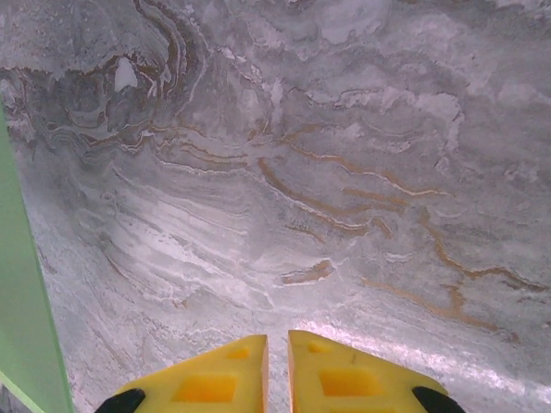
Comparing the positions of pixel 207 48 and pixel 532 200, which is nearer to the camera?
pixel 532 200

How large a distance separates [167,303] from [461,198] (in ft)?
0.50

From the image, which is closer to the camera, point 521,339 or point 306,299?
point 521,339

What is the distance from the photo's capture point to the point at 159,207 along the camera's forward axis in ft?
0.63

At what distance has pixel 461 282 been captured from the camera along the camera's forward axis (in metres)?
0.11

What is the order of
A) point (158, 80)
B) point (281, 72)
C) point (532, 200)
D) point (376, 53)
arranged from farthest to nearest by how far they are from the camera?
point (158, 80)
point (281, 72)
point (376, 53)
point (532, 200)

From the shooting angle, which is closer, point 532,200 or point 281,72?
point 532,200

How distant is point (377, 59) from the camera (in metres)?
0.12

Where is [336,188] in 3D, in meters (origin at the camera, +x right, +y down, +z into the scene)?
(0.022, -0.006, 0.130)

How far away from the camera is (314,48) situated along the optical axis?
131mm

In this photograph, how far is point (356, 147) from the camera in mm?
125

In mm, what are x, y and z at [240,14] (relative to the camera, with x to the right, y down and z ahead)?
(-15, -79, 149)

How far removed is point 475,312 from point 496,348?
1.1 cm

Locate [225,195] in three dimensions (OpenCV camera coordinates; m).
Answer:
(-0.022, -0.005, 0.162)

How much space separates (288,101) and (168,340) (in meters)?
0.14

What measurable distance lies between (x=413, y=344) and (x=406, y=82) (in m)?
0.08

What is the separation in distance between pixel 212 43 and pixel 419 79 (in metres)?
0.09

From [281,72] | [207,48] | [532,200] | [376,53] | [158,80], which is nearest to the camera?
[532,200]

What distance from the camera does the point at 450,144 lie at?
0.352ft

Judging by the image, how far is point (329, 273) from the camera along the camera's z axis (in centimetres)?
13.5

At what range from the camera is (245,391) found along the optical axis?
0.06 m

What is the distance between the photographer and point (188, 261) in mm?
181

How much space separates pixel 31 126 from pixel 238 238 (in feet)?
0.72
